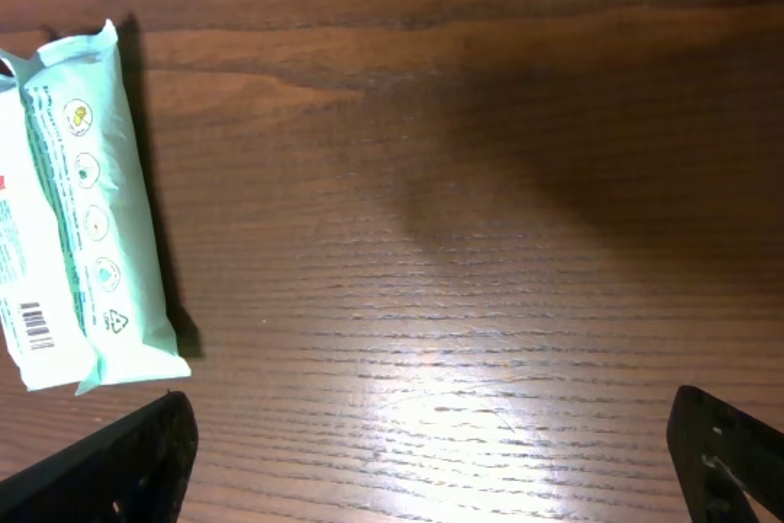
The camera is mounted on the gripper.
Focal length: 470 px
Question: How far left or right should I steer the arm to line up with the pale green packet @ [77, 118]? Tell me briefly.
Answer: 4.9 inches left or so.

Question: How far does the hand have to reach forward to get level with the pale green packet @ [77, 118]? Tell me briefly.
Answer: Roughly 3.9 inches ahead of the tips.

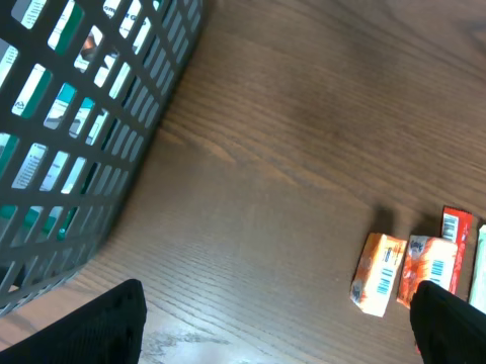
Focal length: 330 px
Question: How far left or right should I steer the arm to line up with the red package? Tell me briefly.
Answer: 7.9 inches right or so.

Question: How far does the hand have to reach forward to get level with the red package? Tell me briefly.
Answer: Roughly 9.3 inches ahead of the tips.

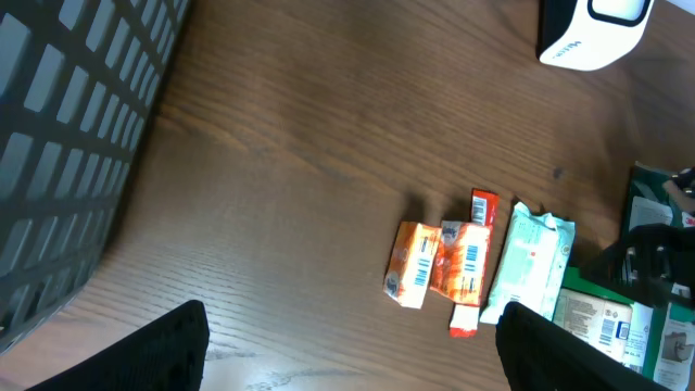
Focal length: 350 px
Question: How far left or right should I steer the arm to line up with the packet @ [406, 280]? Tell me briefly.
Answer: 2.0 inches right or so.

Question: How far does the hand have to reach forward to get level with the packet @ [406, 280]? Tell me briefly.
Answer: Roughly 7.0 inches ahead of the tips.

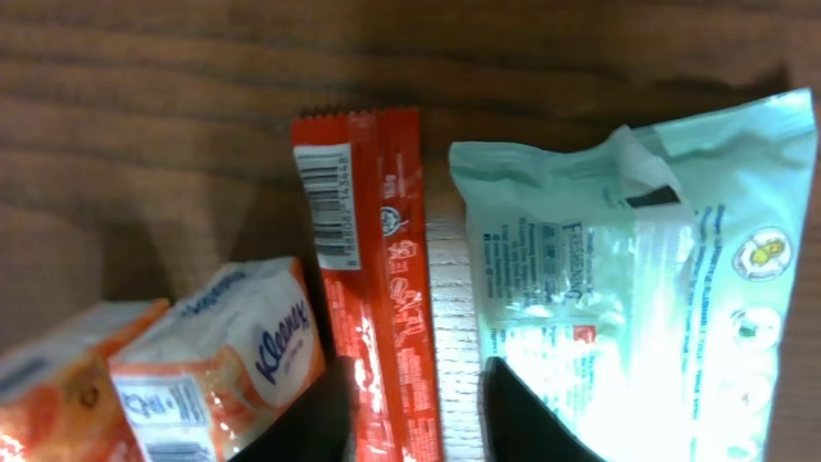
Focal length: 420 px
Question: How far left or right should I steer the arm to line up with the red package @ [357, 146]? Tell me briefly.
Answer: 0.5 inches left or so.

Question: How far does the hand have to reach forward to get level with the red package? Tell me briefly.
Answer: Roughly 1.3 inches ahead of the tips.

